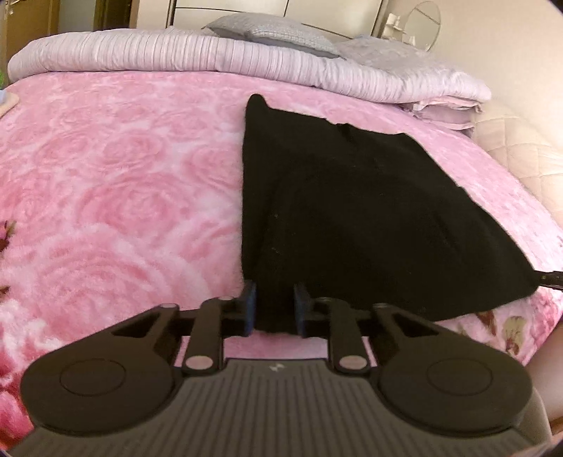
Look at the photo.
How far into the scene is the point at (x=381, y=237), counting from the camera?
Approximately 22.9 cm
For this photo, is the point at (x=413, y=50) or the point at (x=454, y=213) closer to the camera?
The point at (x=454, y=213)
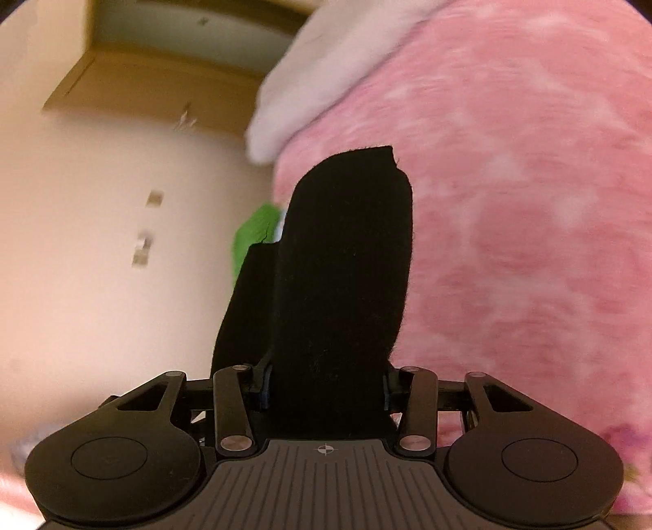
How far into the scene is the point at (x=243, y=422), counting from the camera?
Approximately 6.6 cm
For this photo, is the point at (x=451, y=403) or the point at (x=104, y=116) closer to the camera?
The point at (x=451, y=403)
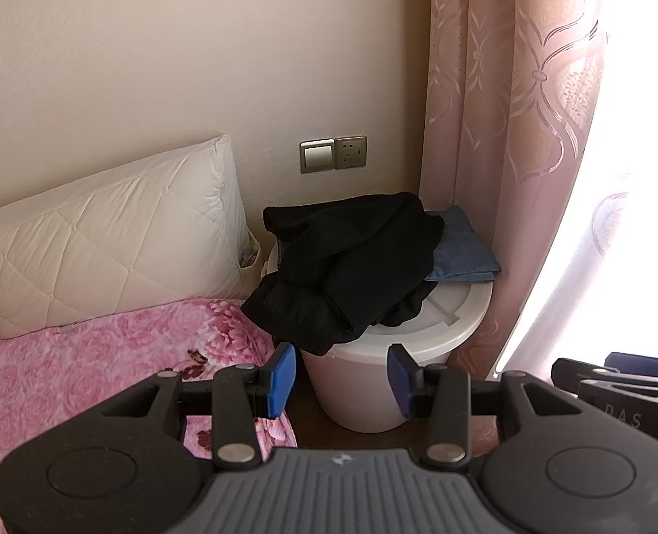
How far into the scene is the point at (x=333, y=92), counting from the camera?
Approximately 75.3 cm
For this photo, is the point at (x=264, y=181) or the point at (x=228, y=166) closer to the camera?
The point at (x=228, y=166)
